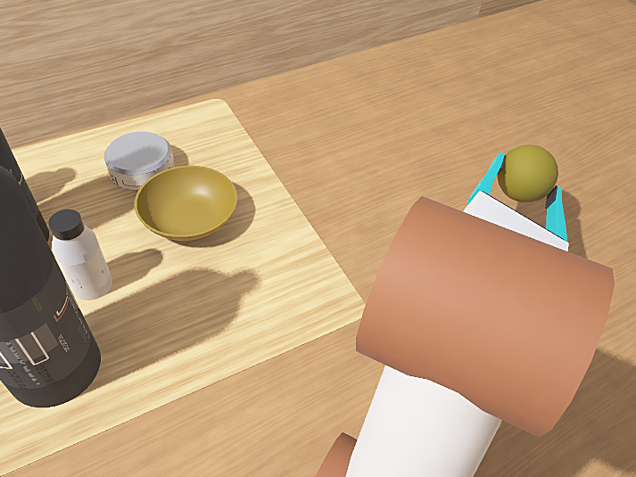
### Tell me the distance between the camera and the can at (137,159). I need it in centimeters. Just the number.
72.4

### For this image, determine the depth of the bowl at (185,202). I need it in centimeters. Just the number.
72.0

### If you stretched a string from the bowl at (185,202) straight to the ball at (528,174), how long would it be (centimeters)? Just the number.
41.3

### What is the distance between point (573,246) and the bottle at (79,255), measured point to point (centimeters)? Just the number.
57.8

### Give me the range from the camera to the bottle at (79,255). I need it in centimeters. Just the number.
56.8

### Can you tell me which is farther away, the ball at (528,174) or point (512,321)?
ball at (528,174)

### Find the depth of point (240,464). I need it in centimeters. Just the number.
51.2

